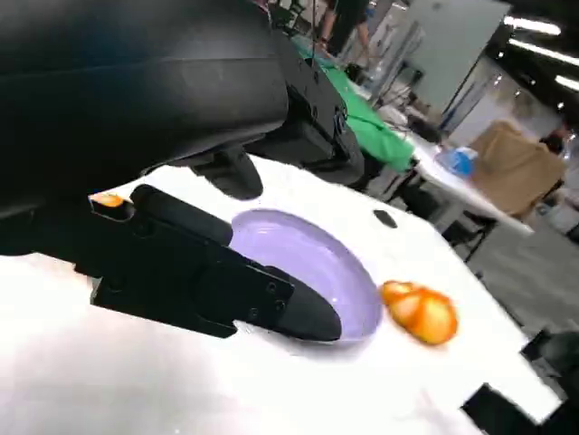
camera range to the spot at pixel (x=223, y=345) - 291 millimeters
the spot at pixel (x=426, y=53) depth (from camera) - 1295 millimeters
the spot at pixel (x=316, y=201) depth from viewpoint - 620 millimeters
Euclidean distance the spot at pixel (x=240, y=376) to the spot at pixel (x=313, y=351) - 86 millimeters
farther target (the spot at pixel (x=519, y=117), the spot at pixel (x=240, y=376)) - the spot at pixel (x=519, y=117)
